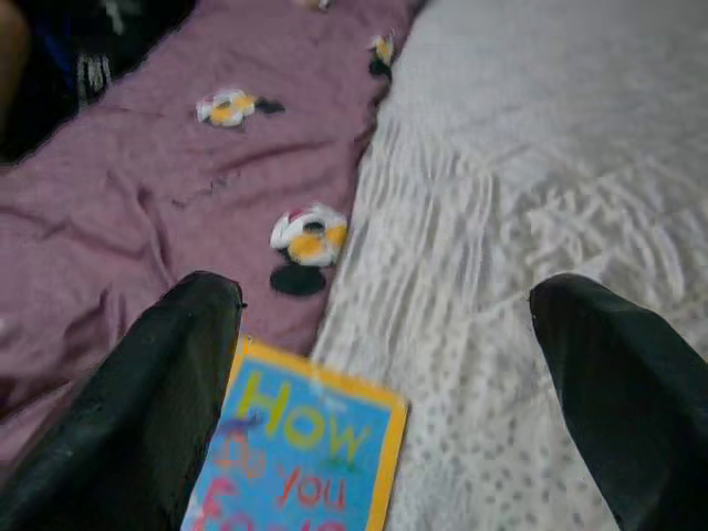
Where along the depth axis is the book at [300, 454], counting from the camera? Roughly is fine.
about 0.35 metres
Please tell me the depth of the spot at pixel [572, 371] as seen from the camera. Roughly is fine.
about 0.09 metres
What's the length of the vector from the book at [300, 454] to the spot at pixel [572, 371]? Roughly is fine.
about 0.30 metres
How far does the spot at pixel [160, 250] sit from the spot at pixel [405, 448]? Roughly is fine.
about 0.33 metres
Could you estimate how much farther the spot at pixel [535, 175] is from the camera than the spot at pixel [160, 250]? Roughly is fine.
about 0.12 metres
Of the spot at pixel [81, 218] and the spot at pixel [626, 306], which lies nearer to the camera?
the spot at pixel [626, 306]
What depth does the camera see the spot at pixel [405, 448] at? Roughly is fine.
about 0.37 metres
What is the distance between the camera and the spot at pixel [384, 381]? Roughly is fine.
about 0.41 metres
